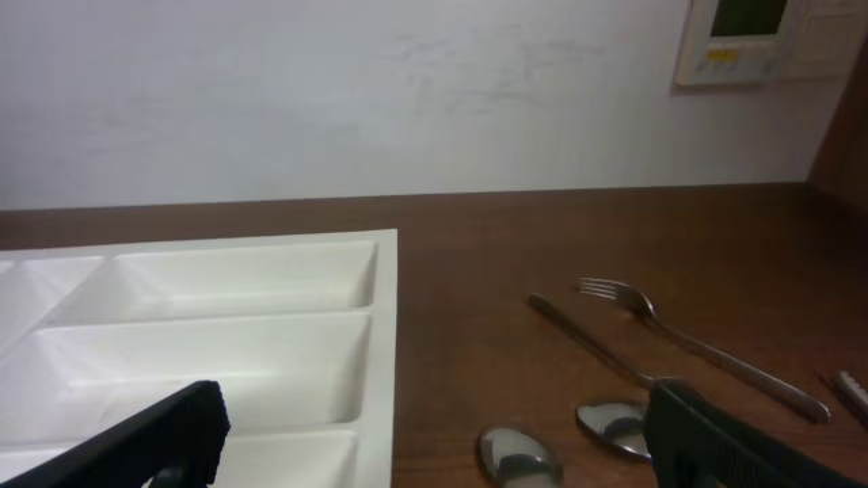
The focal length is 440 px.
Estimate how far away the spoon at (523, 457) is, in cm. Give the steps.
Real span ~ 4.6 cm
Endpoints: (480, 457), (555, 457)
Span in pixels = 555 - 480 = 75 px
Distance = focal length * real span / span in pixels = 440 * 4.6 / 75 = 27.0 cm
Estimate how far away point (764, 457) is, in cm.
6.2
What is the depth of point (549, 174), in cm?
60.9
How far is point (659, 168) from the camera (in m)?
0.605
